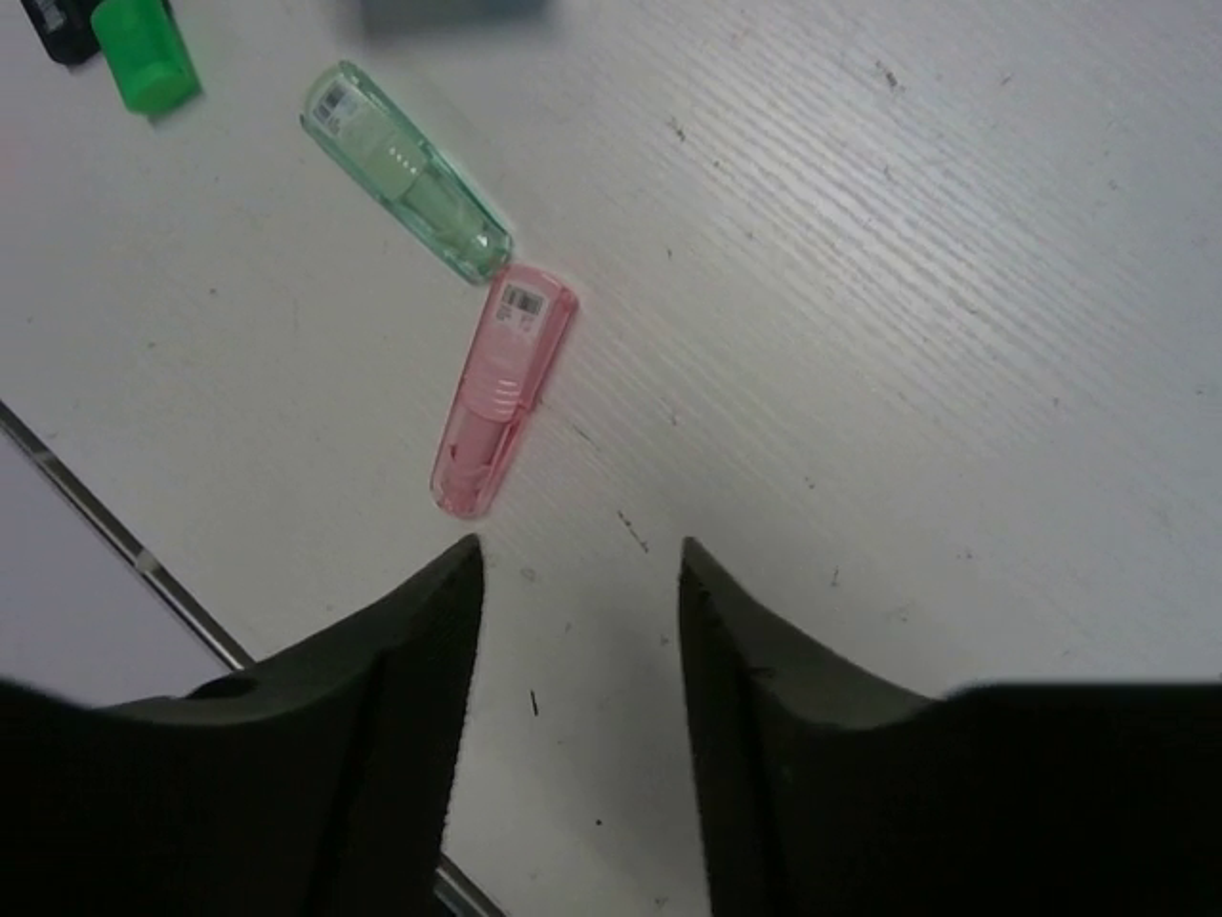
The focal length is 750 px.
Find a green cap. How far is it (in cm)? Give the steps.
Pixel: (138, 33)
Edge pixels: (109, 67), (181, 37)
Size in the image = sqrt((181 - 109)^2 + (67 - 37)^2) = 78 px
True size: about 2.6 cm
Depth = focal length * true size / size in the image = 750 * 2.6 / 78 = 25.0 cm
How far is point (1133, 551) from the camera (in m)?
0.210
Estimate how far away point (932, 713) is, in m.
0.040
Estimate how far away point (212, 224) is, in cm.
27.0
